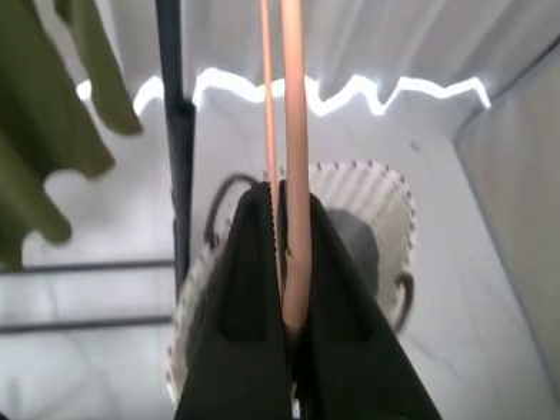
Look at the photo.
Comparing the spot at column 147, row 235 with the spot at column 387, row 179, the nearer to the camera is the spot at column 387, row 179.
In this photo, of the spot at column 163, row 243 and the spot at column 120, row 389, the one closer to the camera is the spot at column 120, row 389.
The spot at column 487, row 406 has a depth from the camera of 118.5 centimeters.
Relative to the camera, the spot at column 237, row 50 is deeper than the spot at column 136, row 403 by 25.2 centimeters.
